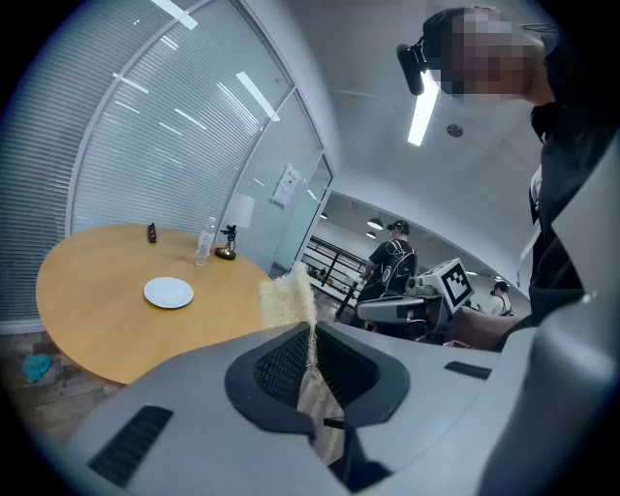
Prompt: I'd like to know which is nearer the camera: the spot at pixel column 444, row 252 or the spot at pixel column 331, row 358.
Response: the spot at pixel column 331, row 358

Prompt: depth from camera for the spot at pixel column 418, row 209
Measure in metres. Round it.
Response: 2.5 m

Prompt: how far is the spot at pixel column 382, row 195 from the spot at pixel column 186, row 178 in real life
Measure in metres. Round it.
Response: 3.2 m

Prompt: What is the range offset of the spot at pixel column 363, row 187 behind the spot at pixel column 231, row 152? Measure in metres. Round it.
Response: 2.0 m

